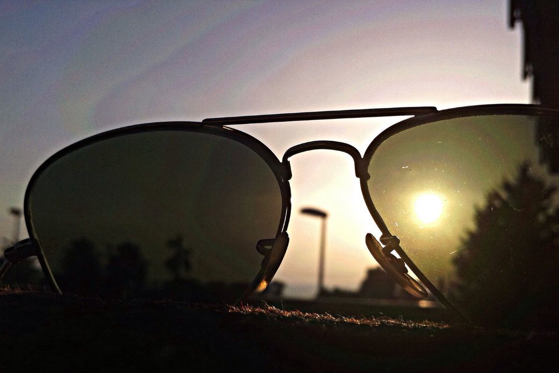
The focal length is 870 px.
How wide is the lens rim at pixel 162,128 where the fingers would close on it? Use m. 0.053
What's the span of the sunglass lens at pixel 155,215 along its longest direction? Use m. 0.053
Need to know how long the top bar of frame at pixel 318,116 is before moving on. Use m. 0.050
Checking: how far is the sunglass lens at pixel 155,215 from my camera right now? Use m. 0.178
